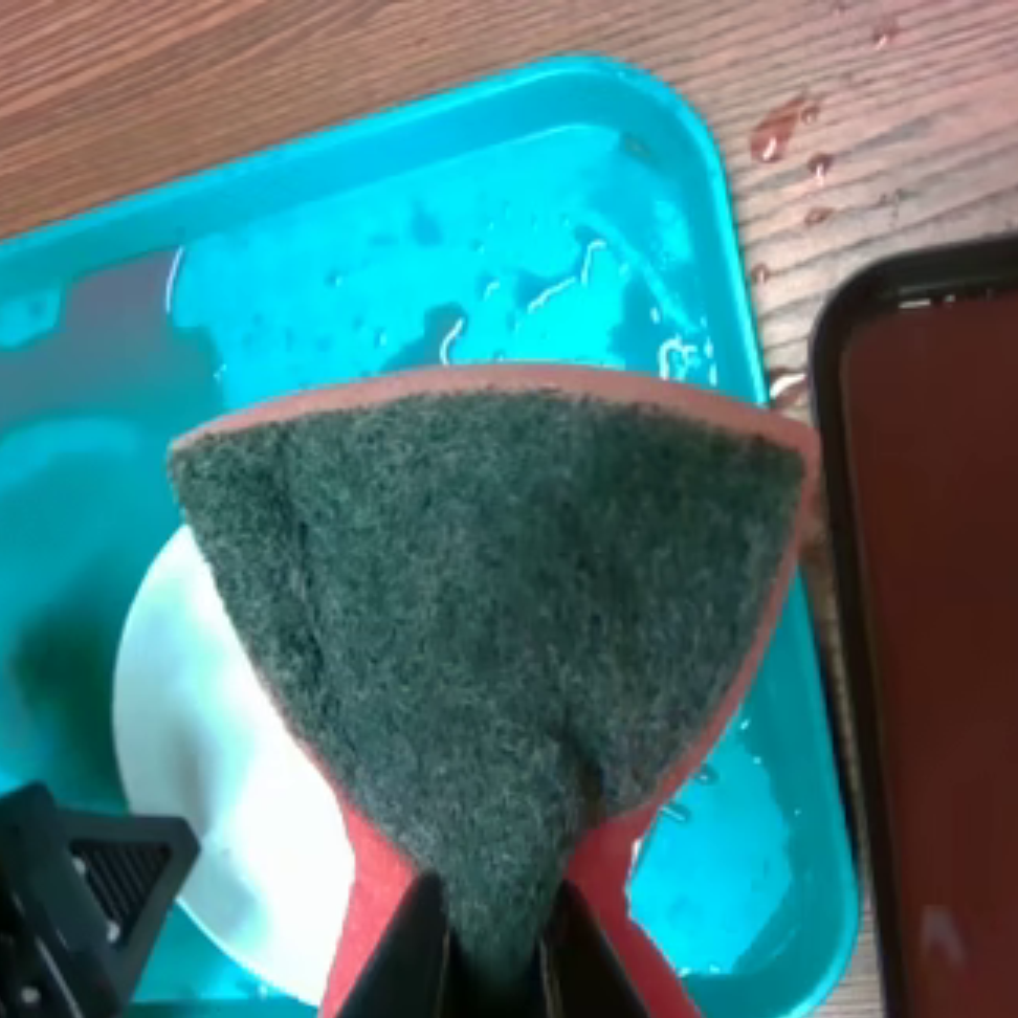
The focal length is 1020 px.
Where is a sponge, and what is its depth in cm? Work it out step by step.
Pixel: (494, 535)
Opposite edges: (489, 369), (505, 990)
Apparent size = √((505 − 489)² + (990 − 369)²) = 621 px
Real size ≈ 5.2 cm
Depth = focal length × real size ÷ apparent size = 1020 × 5.2 ÷ 621 = 8.5 cm
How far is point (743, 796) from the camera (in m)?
0.32
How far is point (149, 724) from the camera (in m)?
0.38
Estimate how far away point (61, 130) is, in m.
0.37
